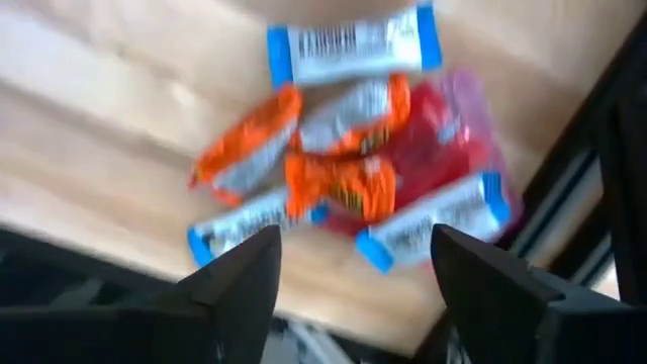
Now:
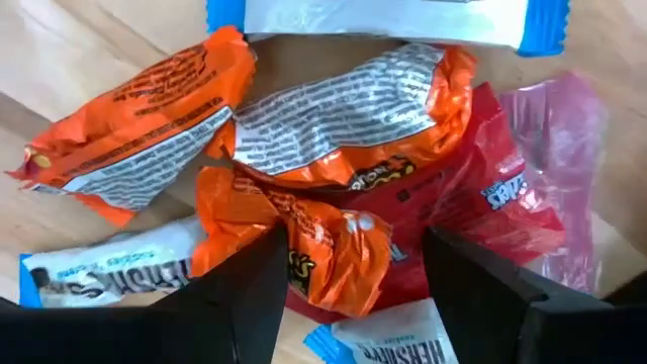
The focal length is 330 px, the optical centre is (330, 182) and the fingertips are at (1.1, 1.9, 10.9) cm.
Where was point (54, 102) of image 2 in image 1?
[193, 141]
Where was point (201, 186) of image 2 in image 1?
[287, 166]
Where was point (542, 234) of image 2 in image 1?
[475, 153]
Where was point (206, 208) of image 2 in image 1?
[290, 178]
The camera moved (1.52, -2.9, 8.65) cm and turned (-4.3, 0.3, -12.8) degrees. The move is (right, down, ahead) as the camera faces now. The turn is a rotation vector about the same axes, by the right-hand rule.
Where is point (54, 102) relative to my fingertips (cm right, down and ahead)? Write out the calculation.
Same point in image 1: (193, 141)
Lens distortion: small
Corrected for the turn = (193, 141) rotated by (4.3, -0.3, 12.8) degrees = (204, 85)
Disparity in x = 204 − 54 = 150 px
Pixels from centre = 204 − 330 = -126 px
Depth = (focal length × move right − pixels from centre × move ahead) ÷ disparity = (330 × 1.52 − (-126) × 8.65) ÷ 150 = (501.6 − (-1089.9)) ÷ 150 = 1591.5 ÷ 150 = 10.6 cm
Right of the camera = (x − centre x) × depth ÷ focal length = (54 − 330) × 10.6 ÷ 330 = -8.9 cm
Down from the camera = (y − centre y) × depth ÷ focal length = (102 − 182) × 10.6 ÷ 330 = -2.6 cm
Offset = (right, down, depth) − fingertips = (-8.9, -2.6, 10.6) − (1.1, 1.9, 10.9) = (-10.0, -4.5, -0.3) cm
If I closed now, would that point be between the fingertips? no
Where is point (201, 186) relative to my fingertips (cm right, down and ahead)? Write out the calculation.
Same point in image 1: (287, 166)
Lens distortion: small
Corrected for the turn = (287, 166) rotated by (4.3, -0.3, 12.8) degrees = (292, 132)
Disparity in x = 292 − 201 = 91 px
Pixels from centre = 292 − 330 = -38 px
Depth = (focal length × move right − pixels from centre × move ahead) ÷ disparity = (330 × 1.52 − (-38) × 8.65) ÷ 91 = (501.6 − (-328.7)) ÷ 91 = 830.3 ÷ 91 = 9.1 cm
Right of the camera = (x − centre x) × depth ÷ focal length = (201 − 330) × 9.1 ÷ 330 = -3.6 cm
Down from the camera = (y − centre y) × depth ÷ focal length = (186 − 182) × 9.1 ÷ 330 = 0.1 cm
Offset = (right, down, depth) − fingertips = (-3.6, 0.1, 9.1) − (1.1, 1.9, 10.9) = (-4.7, -1.8, -1.8) cm
If I closed now, would that point be between the fingertips? no
